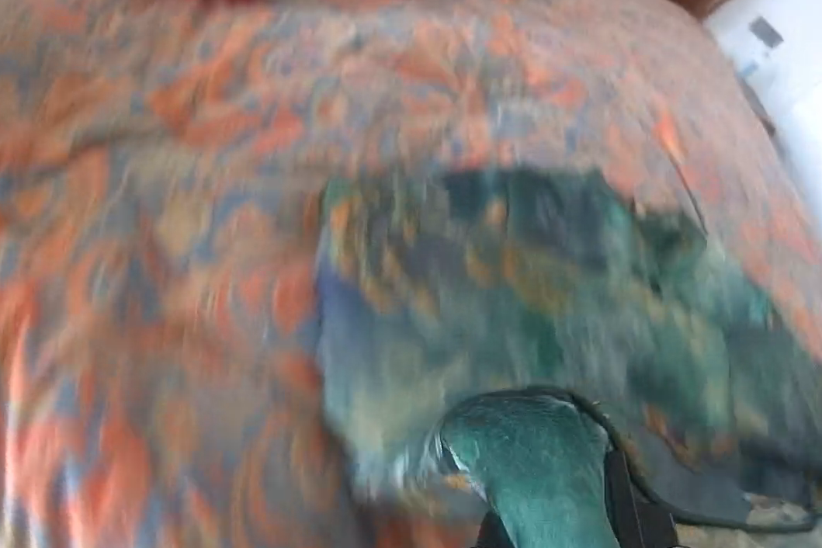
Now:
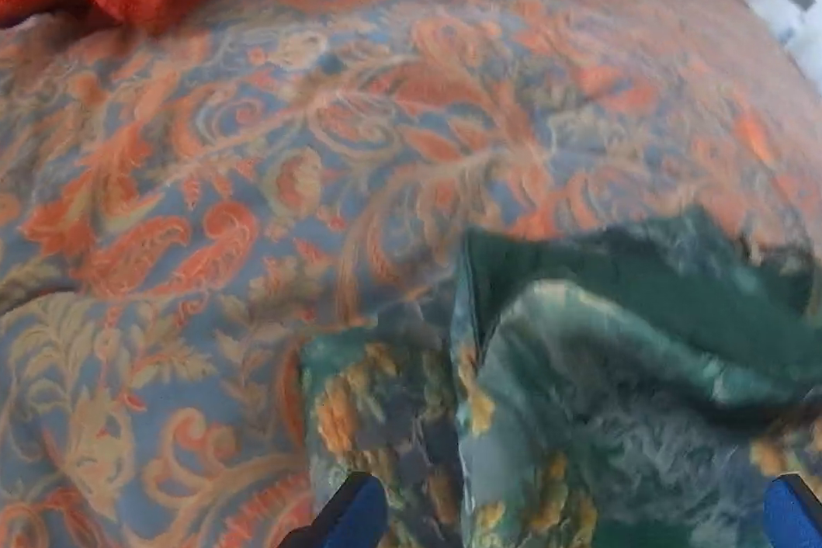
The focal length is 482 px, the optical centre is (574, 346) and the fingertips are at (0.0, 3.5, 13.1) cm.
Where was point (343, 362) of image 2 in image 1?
[350, 196]
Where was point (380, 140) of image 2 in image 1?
[383, 96]
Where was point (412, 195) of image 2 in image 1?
[397, 131]
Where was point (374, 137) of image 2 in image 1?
[379, 93]
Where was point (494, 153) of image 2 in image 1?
[455, 116]
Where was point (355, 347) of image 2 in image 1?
[357, 192]
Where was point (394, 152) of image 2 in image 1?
[390, 103]
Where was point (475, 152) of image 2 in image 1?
[442, 113]
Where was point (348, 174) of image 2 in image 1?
[362, 110]
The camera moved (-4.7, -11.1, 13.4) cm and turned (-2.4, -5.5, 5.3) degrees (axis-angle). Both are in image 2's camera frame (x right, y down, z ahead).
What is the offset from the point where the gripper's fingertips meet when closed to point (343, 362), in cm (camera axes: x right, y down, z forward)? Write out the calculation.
Match in image 1: (350, 196)
Lens distortion: too large to triangulate
Estimated depth ≈ 17.3 cm
Right of the camera ≈ -9.0 cm
Down from the camera ≈ 0.6 cm
Offset = (right, down, depth) − fingertips = (-9.0, 0.6, 17.3) − (0.0, 3.5, 13.1) = (-9.0, -2.9, 4.2) cm
Between the fingers? no
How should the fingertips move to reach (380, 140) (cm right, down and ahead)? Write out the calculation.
Match in image 1: (383, 96)
Lens distortion: too large to triangulate
Estimated depth ≈ 24.9 cm
Right of the camera ≈ -11.4 cm
Down from the camera ≈ -12.1 cm
Offset = (right, down, depth) − fingertips = (-11.4, -12.1, 24.9) − (0.0, 3.5, 13.1) = (-11.4, -15.6, 11.8) cm
Between the fingers? no
